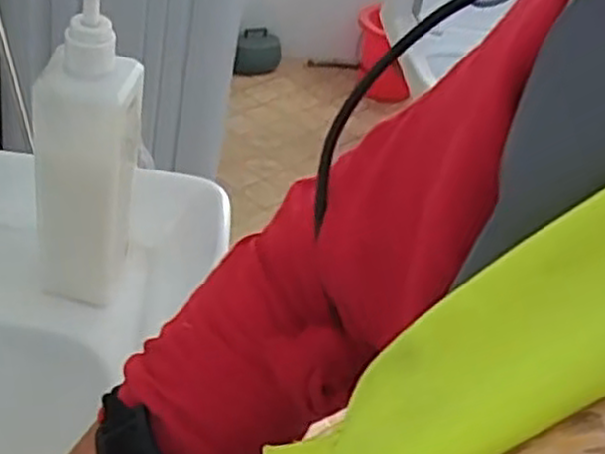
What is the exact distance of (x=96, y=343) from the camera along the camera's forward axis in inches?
21.42

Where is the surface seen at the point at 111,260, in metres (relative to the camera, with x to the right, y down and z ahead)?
(-0.144, 0.024, 0.563)

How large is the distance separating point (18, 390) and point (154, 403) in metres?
0.206

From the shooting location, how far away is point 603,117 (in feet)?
0.653

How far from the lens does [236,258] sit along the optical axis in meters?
0.380

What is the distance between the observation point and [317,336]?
0.342 meters

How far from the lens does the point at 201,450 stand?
360mm

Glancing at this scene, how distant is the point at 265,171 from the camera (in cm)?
230.1

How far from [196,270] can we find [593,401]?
453 millimetres

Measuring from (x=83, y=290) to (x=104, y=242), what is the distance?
0.148 feet

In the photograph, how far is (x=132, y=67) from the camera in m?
0.492

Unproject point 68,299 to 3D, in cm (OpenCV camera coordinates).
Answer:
(-17.8, 5.5, 55.9)

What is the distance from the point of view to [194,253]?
0.604 m

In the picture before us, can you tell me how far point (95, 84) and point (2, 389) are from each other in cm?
22.7

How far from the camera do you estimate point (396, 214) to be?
28.8 centimetres

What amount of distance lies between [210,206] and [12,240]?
0.166 m

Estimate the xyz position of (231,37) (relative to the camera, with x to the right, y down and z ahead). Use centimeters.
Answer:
(-19.1, -47.2, 200.2)
